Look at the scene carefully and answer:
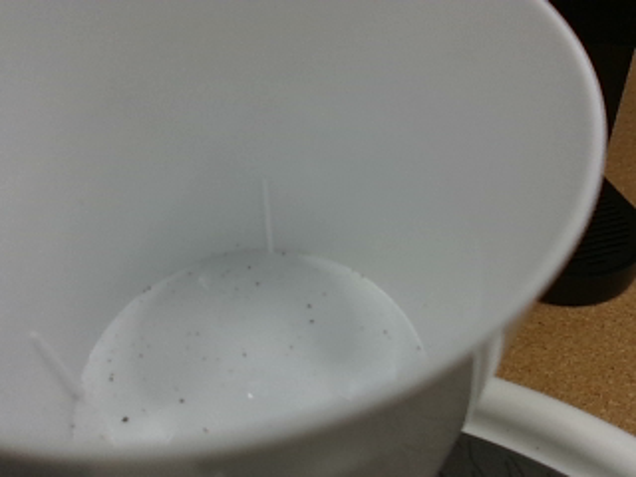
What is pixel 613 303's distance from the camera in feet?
1.45

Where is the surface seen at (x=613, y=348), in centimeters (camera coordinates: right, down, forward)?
(19.1, 7.4, 41.1)

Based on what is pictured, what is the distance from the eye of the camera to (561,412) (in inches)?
6.62

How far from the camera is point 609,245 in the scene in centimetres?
44.5

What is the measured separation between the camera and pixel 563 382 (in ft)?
1.29

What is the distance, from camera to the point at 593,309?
43.8cm

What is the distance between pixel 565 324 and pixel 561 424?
0.28 m

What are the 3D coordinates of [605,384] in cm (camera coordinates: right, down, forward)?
(17.7, 9.4, 39.2)

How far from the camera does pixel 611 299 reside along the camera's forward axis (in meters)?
0.44

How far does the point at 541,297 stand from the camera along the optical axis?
445 millimetres

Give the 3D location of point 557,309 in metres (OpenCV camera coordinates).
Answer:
(0.165, 0.051, 0.440)

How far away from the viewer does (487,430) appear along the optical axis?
0.17 m

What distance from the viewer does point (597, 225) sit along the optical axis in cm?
46.2
